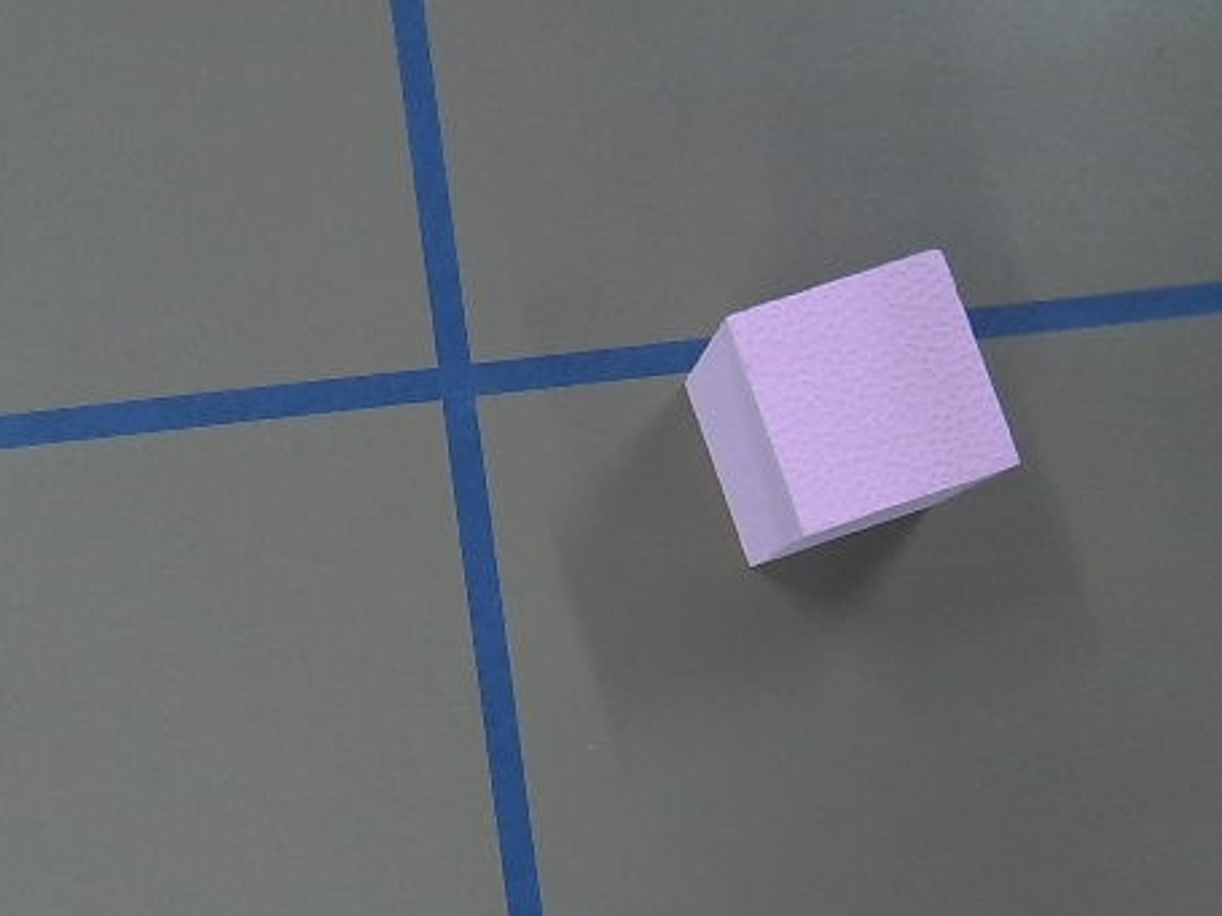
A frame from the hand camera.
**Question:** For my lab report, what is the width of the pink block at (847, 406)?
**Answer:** 3.1 inches

